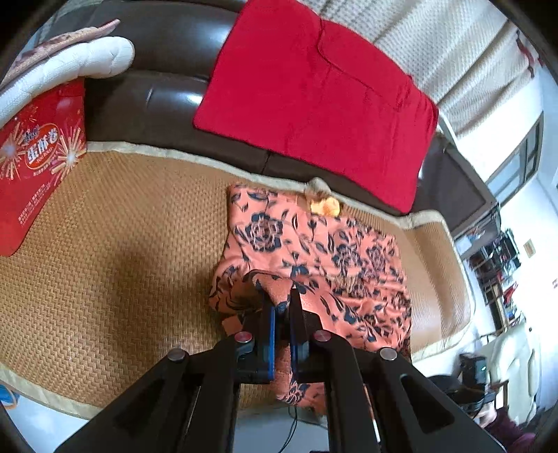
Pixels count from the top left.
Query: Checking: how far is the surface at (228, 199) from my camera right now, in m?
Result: Roughly 0.377 metres.
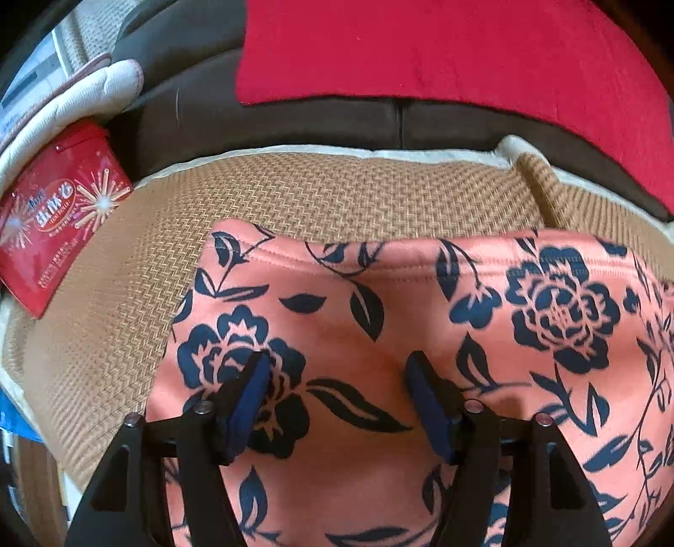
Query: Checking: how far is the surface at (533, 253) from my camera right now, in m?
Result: Roughly 0.125 metres.
